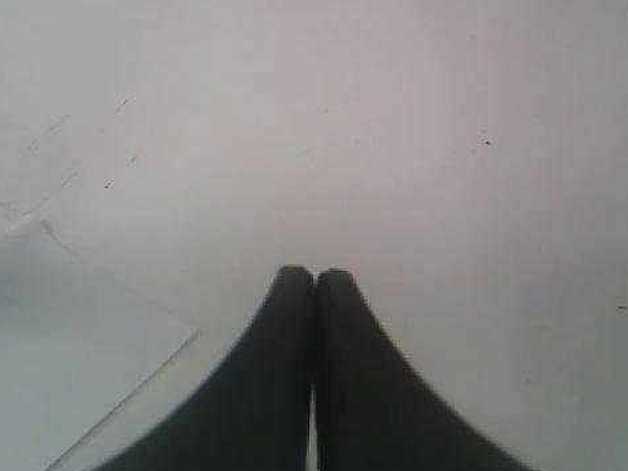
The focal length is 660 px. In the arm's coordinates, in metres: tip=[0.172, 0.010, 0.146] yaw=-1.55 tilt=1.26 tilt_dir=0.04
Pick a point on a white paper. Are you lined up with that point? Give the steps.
White paper: at (11, 362)
Going straight down, the gripper lands: below the picture
Gap right in the picture ≈ -0.141 m
Gap up in the picture ≈ 0.097 m
Picture right, in the arm's axes = (cos(yaw), sin(yaw)) = (cos(-1.55), sin(-1.55)) = (0.021, -1.000)
Picture up, in the arm's axes = (-sin(yaw), cos(yaw)) = (1.000, 0.021)
Move = gap right × picture right + gap up × picture up = -0.141 × (0.021, -1.000) + 0.097 × (1.000, 0.021) = (0.094, 0.143) m
New position = tip + move = (0.172, 0.010) + (0.094, 0.143) = (0.266, 0.153) m
Distance to move = √(0.094² + 0.143²) = 0.171 m
Lined up (within 0.02 m)? 0.171 ≥ 0.02, so no
